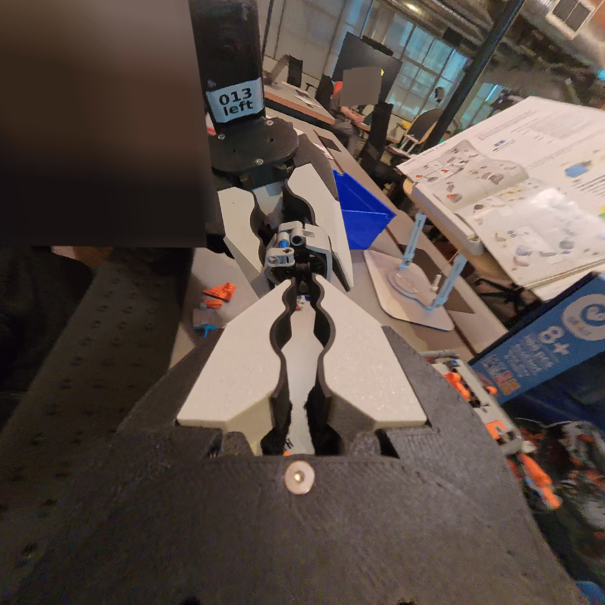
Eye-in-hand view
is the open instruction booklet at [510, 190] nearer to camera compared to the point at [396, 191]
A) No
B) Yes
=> B
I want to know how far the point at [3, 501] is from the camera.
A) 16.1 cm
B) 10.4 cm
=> A
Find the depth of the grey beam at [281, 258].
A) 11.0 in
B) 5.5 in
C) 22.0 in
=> B
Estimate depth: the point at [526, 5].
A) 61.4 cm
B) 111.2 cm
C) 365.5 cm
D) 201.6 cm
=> C
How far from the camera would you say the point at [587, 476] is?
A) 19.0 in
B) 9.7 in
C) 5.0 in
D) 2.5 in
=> B
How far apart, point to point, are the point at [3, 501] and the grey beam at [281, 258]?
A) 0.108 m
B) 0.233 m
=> B
